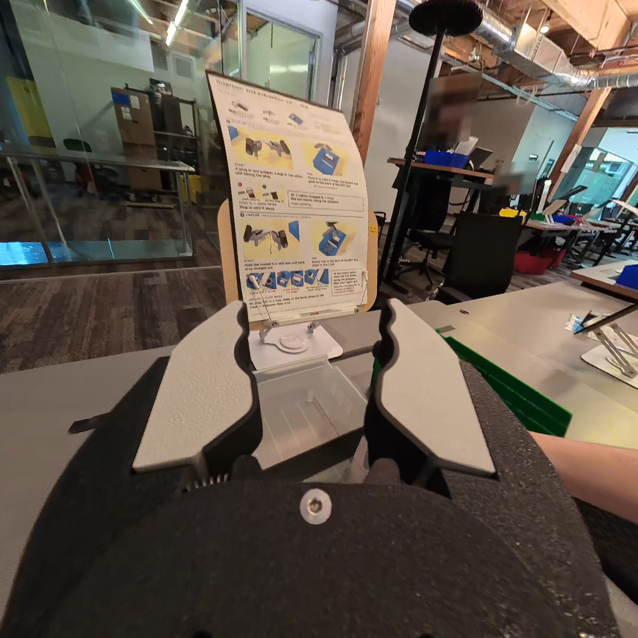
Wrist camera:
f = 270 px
Input: Need depth of the surface at (234, 207) from the camera. Roughly is fine. Answer in a sentence.
Output: The surface at (234, 207) sits about 0.4 m away.
Input: depth of the surface at (98, 323) relative to the surface at (287, 126), how much more
Roughly is fine. Answer in a sentence.
Output: It's 1.3 m farther away.
Input: I want to know how far the surface at (56, 157) is from the camera. Roughly is fine. Answer in a sentence.
Output: The depth is 2.1 m.
Input: Is the surface at (11, 127) nearer than 2 m to the camera or not? True or false?
Output: False.
